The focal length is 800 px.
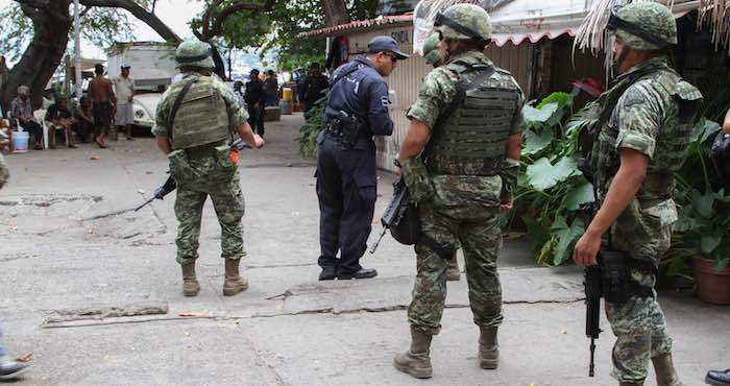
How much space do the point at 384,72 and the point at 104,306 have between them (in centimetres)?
247

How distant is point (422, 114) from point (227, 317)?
2040 millimetres

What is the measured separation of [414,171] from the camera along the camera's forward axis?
391 centimetres

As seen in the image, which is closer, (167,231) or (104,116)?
(167,231)

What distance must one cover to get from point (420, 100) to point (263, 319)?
1920mm

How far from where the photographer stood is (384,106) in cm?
551

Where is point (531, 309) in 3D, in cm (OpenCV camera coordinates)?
(109, 76, 527)

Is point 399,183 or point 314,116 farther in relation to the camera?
point 314,116

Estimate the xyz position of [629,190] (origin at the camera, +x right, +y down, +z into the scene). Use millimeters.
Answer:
(1036, -10, 3137)

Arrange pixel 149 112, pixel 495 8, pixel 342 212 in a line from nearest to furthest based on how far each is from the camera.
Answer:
pixel 342 212 < pixel 495 8 < pixel 149 112

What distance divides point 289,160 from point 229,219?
8.47 meters

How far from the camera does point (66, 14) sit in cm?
1789

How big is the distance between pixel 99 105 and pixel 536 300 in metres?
12.8

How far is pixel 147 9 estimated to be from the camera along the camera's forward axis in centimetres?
1991

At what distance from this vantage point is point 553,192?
6.58m

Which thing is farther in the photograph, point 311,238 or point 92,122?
point 92,122

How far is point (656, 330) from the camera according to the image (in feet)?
11.1

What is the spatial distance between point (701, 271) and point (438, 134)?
2.48m

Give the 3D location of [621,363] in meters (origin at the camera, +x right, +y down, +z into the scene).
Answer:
(1.08, 0.72, 3.37)

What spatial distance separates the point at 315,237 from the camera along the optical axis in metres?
7.66

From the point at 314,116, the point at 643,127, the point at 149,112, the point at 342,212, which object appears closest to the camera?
the point at 643,127

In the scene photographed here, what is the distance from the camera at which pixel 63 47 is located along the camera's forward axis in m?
18.6

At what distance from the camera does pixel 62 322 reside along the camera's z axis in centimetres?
488
